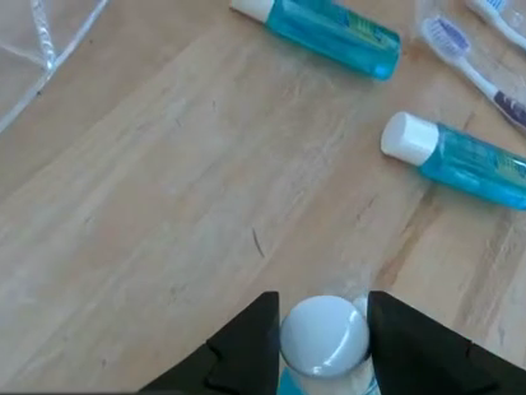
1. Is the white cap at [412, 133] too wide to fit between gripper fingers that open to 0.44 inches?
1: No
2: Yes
2
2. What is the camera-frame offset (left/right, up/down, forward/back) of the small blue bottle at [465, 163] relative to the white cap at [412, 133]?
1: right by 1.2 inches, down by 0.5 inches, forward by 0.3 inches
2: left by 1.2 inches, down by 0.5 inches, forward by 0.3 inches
1
